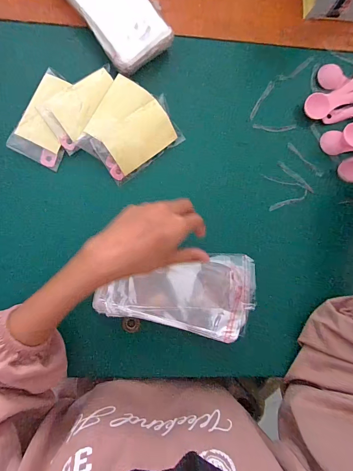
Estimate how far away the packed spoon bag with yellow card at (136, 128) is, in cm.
36.7
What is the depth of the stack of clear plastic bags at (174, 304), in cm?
34.7
